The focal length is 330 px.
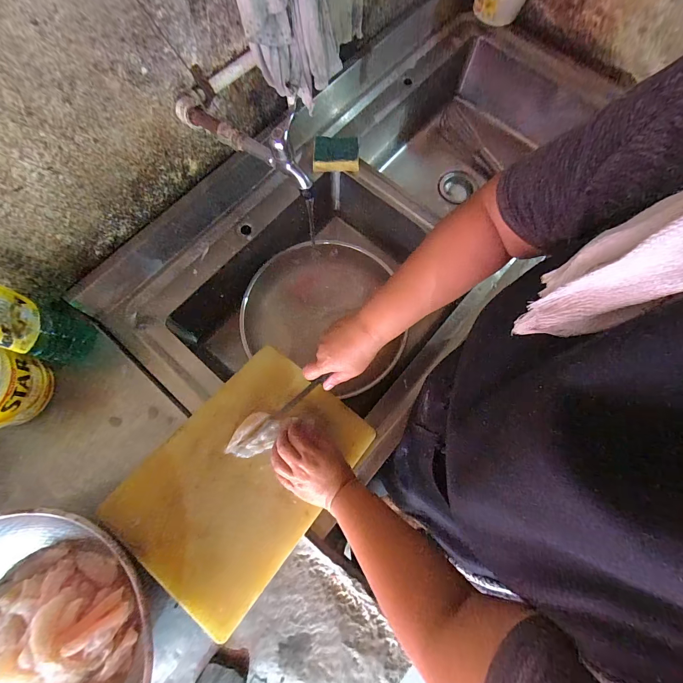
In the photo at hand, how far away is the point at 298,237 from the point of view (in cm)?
74.6

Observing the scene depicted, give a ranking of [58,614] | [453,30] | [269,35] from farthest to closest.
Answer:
[453,30], [269,35], [58,614]

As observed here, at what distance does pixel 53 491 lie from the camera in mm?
523

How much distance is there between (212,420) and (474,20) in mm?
1235

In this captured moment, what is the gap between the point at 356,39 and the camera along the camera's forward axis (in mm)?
698

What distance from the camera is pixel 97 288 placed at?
587mm

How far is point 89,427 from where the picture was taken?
1.831 ft

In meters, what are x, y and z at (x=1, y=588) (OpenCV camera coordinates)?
(-0.495, 0.359, 0.474)

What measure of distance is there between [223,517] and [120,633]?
18.5 centimetres

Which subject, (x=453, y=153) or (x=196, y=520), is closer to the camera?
(x=196, y=520)

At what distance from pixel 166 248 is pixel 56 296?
0.20 meters

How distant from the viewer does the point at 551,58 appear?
84.4 cm

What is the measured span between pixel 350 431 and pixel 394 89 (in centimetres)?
82.5

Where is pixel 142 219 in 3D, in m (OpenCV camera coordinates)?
(-0.374, -0.230, 0.612)

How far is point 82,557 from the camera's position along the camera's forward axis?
481 mm

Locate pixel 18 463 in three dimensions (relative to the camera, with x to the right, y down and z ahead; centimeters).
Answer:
(-53.9, 20.4, 54.3)

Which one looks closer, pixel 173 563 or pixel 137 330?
pixel 173 563

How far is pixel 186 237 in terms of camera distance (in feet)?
2.11

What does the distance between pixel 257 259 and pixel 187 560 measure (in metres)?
0.58

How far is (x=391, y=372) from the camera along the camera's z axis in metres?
0.68

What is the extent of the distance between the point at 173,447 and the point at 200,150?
1.756ft

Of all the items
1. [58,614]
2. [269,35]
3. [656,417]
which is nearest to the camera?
[656,417]

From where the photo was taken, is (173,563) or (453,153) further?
(453,153)
